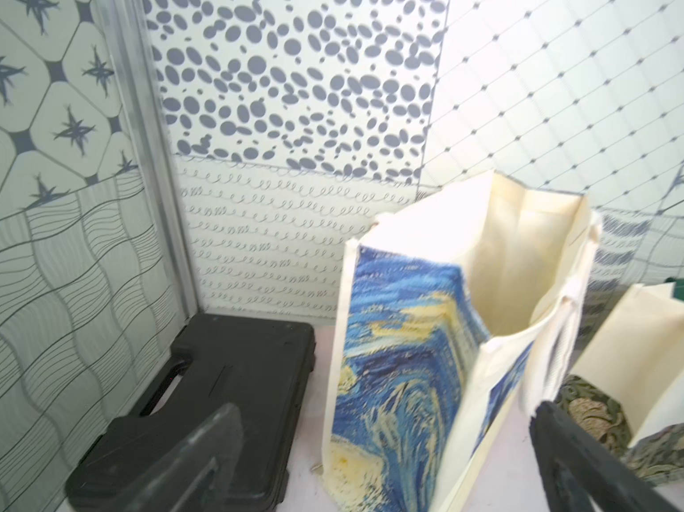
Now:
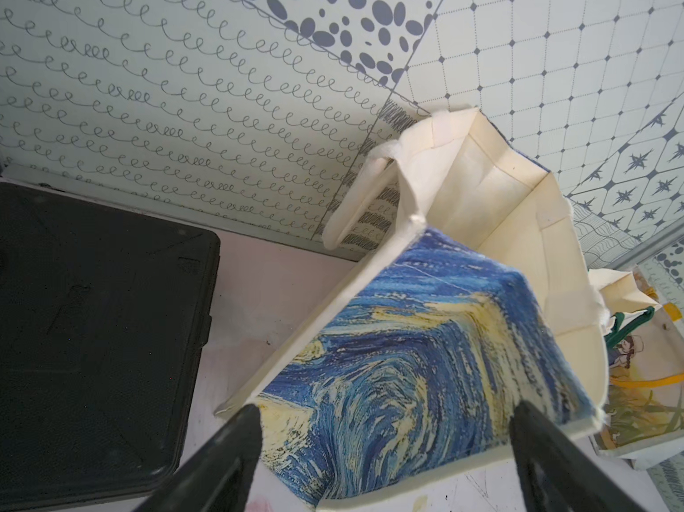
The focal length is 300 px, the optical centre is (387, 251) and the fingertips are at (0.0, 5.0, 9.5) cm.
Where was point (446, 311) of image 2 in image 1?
[423, 316]
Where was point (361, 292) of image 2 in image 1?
[350, 310]
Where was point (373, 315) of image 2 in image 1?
[373, 332]
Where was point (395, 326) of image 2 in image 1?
[396, 341]
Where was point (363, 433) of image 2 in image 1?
[412, 467]
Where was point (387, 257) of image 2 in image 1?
[347, 274]
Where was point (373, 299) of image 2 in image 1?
[363, 315]
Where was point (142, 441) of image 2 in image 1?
[251, 470]
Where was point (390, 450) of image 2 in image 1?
[427, 474]
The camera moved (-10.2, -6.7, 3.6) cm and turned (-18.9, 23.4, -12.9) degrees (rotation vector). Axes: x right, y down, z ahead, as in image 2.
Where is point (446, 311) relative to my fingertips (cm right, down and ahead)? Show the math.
Match in image 1: (423, 316)
Lens distortion: small
Without the rotation = (423, 316) rotated by (18.9, -23.4, 12.9) degrees = (294, 208)
Disparity in x = 294 - 446 = -152 px
Pixels from centre = 294 - 387 = -93 px
Depth = (focal length × move right - pixels from centre × move ahead) / disparity = (300 × (-10.2) - (-93) × 3.6) / (-152) = (-3060 - (-334.8)) / (-152) = -2725.2 / (-152) = 17.9 cm
Right of the camera ≈ 3.5 cm
Down from the camera ≈ 3.4 cm
Offset = (right, down, depth) - fingertips = (3.5, 3.4, 17.9) - (0.0, 5.0, 9.5) = (3.5, -1.6, 8.4) cm
Is that point where the fingertips would close? no
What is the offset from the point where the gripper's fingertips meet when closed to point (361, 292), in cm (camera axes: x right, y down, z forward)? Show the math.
Match in image 1: (350, 310)
Lens distortion: small
Without the rotation = (350, 310) rotated by (18.9, -23.4, 12.9) degrees = (208, 184)
Disparity in x = 208 - 361 = -153 px
Pixels from centre = 208 - 387 = -179 px
Depth = (focal length × move right - pixels from centre × move ahead) / disparity = (300 × (-10.2) - (-179) × 3.6) / (-153) = (-3060 - (-644.4)) / (-153) = -2415.6 / (-153) = 15.8 cm
Right of the camera ≈ -1.4 cm
Down from the camera ≈ 2.0 cm
Offset = (right, down, depth) - fingertips = (-1.4, 2.0, 15.8) - (0.0, 5.0, 9.5) = (-1.4, -3.0, 6.3) cm
Is that point where the fingertips would close? no
